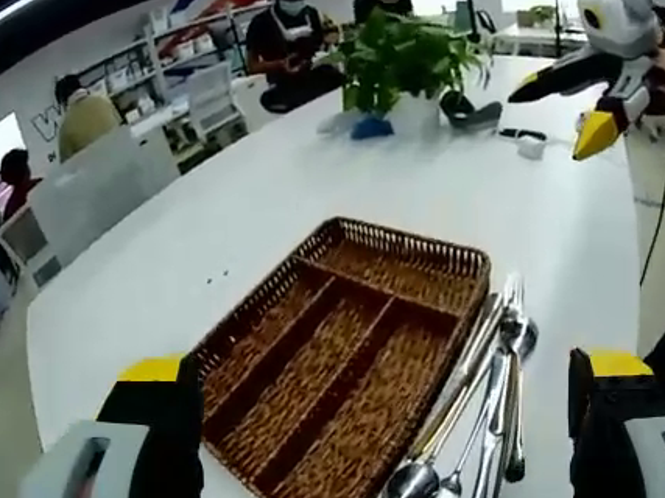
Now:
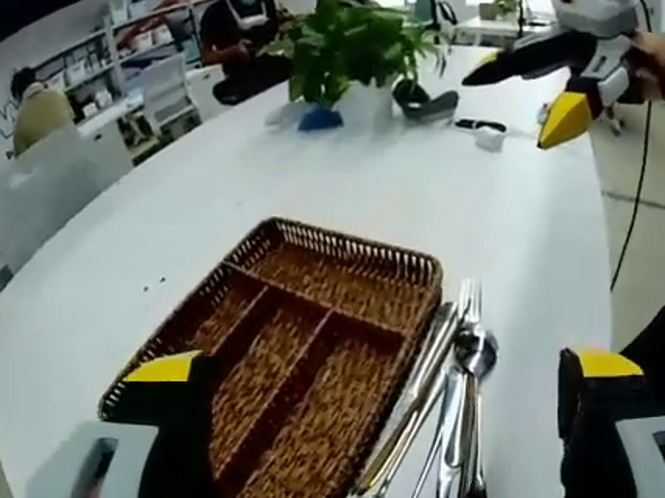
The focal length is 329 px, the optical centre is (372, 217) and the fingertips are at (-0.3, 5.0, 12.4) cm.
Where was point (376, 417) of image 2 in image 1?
[432, 387]
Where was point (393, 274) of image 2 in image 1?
[446, 268]
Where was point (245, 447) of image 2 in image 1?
[312, 417]
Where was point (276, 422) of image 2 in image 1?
[340, 395]
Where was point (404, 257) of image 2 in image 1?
[456, 252]
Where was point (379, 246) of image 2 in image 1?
[434, 242]
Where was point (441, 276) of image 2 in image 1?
[489, 269]
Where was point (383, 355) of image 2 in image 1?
[438, 337]
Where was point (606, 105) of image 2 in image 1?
[632, 119]
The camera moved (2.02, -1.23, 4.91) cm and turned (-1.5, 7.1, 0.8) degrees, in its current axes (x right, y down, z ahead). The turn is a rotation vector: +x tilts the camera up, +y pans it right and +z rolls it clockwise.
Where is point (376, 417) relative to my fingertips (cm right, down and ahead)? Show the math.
Same point in image 1: (432, 387)
Lens distortion: too large to triangulate
Depth ≈ 22.8 cm
Right of the camera ≈ 0.3 cm
Down from the camera ≈ 16.0 cm
Offset = (right, down, depth) - fingertips = (0.3, 16.0, 22.8) - (-0.3, 5.0, 12.4) = (0.6, 11.0, 10.4) cm
Would closing now pinch that exact spot? no
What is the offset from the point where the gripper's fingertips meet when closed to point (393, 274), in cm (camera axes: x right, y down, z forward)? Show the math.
Same point in image 1: (446, 268)
Lens distortion: small
With the camera's turn undone = (446, 268) rotated by (1.5, -7.1, -0.8) degrees = (405, 258)
Parallax in y = 258 - 274 = -16 px
Pixels from centre = 258 - 217 = 41 px
Depth = (focal length * move down - pixels from centre * move ahead) / parallax = (329 * (-1.23) - 41 * 4.91) / (-16) = (-404.67 - 201.31) / (-16) = -605.98 / (-16) = 37.9 cm
Right of the camera = (x - centre x) * depth / focal length = (393 - 372) * 37.9 / 329 = 2.4 cm
Down from the camera = (y - centre y) * depth / focal length = (274 - 217) * 37.9 / 329 = 6.6 cm
Offset = (right, down, depth) - fingertips = (2.4, 6.6, 37.9) - (-0.3, 5.0, 12.4) = (2.7, 1.6, 25.5) cm
Would closing now pinch that exact spot? no
